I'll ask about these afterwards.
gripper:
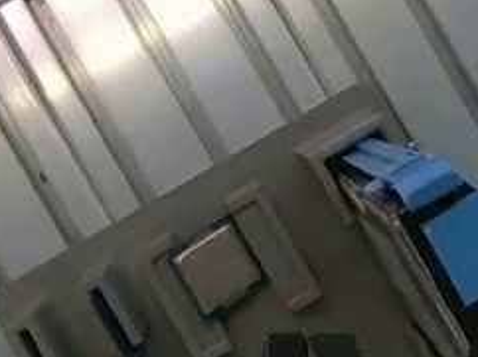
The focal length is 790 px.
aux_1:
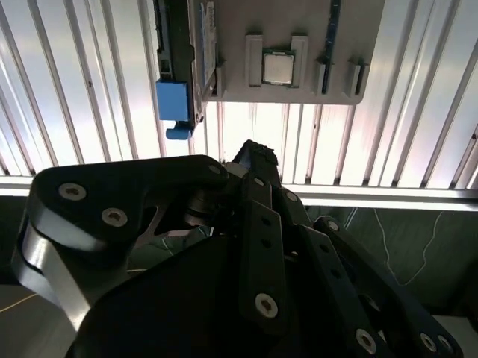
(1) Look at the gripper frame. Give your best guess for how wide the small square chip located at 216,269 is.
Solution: Width-wise, the small square chip located at 216,269 comes in at 0.031 meters.
